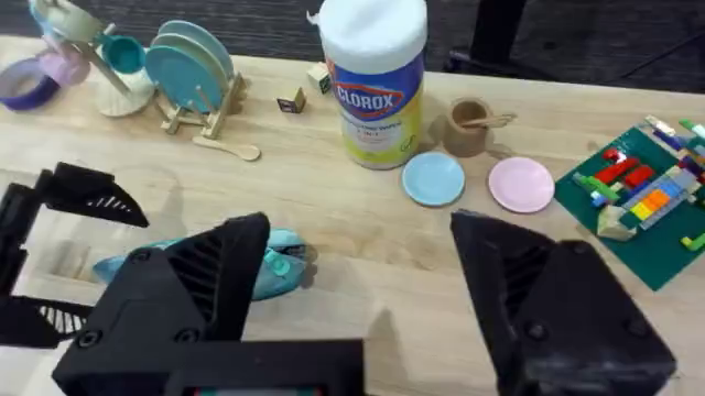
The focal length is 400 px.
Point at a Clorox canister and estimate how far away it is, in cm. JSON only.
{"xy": [372, 29], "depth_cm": 37.9}
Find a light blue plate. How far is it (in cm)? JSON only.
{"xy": [432, 175], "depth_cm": 52.9}
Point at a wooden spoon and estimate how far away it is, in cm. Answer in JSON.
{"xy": [246, 152], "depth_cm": 58.7}
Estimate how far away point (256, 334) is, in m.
0.471
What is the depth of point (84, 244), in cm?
54.7
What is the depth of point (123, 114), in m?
0.639
